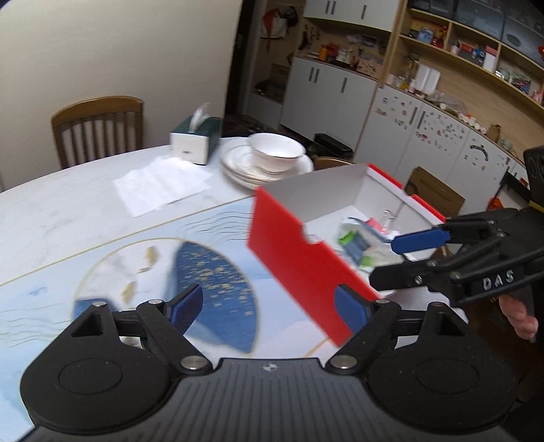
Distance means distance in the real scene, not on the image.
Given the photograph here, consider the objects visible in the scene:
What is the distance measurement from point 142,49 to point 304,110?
182.8 centimetres

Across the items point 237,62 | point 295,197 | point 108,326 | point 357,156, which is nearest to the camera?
point 108,326

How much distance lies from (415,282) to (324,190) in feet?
1.010

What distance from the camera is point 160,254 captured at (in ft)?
1.156

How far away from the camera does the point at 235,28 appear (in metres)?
1.037

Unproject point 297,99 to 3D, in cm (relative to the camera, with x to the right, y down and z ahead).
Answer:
(28.6, -131.9, 239.2)

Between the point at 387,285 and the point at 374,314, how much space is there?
89 millimetres

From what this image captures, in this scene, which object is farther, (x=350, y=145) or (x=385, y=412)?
(x=350, y=145)

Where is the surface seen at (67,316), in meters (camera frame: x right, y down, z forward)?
(-0.259, 0.115, 0.235)

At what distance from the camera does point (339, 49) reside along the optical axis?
2.109m

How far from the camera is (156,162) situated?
52.5 cm

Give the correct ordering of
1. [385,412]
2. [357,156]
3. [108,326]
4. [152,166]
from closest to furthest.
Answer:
[385,412] → [108,326] → [152,166] → [357,156]

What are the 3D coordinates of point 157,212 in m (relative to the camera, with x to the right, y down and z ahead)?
(-0.197, -0.025, 0.418)

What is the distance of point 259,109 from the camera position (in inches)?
114.86

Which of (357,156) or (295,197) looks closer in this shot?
(295,197)

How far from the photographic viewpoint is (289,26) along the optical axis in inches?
91.53

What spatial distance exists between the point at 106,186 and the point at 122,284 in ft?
0.850

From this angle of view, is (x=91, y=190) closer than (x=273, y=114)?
Yes

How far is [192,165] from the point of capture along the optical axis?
0.546 metres

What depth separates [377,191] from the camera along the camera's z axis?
19.20 inches

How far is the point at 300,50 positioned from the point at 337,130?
1011mm

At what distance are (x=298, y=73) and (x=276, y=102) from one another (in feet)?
1.577

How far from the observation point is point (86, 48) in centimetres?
66.1
